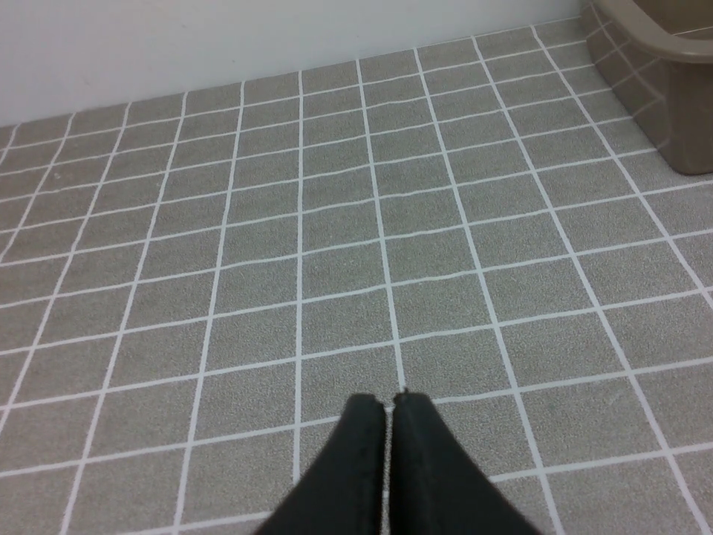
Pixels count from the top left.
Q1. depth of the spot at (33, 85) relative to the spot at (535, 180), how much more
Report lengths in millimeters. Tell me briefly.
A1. It's 164 millimeters farther away.

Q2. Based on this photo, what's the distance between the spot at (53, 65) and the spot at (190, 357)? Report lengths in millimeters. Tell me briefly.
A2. ~338 millimeters

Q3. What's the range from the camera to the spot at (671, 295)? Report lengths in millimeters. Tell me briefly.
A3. 308 millimeters, roughly.

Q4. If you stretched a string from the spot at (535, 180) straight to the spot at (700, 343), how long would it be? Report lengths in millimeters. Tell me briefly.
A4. Around 143 millimeters.

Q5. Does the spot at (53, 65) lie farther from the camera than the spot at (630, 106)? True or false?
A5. true

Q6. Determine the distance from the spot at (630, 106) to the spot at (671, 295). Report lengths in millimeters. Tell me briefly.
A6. Looks like 152 millimeters.

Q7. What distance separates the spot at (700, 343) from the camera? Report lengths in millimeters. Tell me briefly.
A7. It's about 285 millimeters away.

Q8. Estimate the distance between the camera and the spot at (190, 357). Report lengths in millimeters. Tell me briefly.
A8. Around 331 millimeters.

